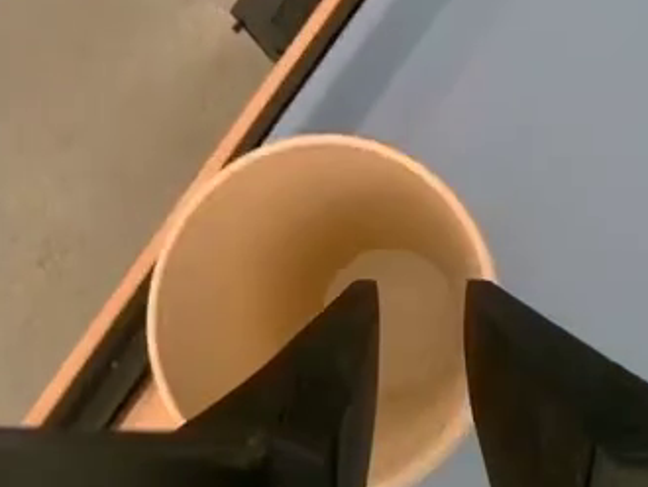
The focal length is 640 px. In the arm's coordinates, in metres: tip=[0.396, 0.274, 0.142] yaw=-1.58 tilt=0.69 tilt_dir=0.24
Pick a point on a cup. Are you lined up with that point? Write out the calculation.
Cup: at (283, 222)
Going straight down, the gripper lands at: (462, 362)
Error right in the picture ~ -0.047 m
Error up in the picture ~ 0.037 m
Picture right, in the arm's axes = (cos(yaw), sin(yaw)) = (cos(-1.58), sin(-1.58)) = (-0.009, -1.000)
Picture up, in the arm's axes = (-sin(yaw), cos(yaw)) = (1.000, -0.009)
Move = error right * picture right + error up * picture up = -0.047 * (-0.009, -1.000) + 0.037 * (1.000, -0.009) = (0.037, 0.047) m
Target = tip + move = (0.396, 0.274) + (0.037, 0.047) = (0.433, 0.321) m
Length of the move = sqrt(0.037**2 + 0.047**2) = 0.060 m
Lined up (within 0.02 m)? 0.060 >= 0.02, so no
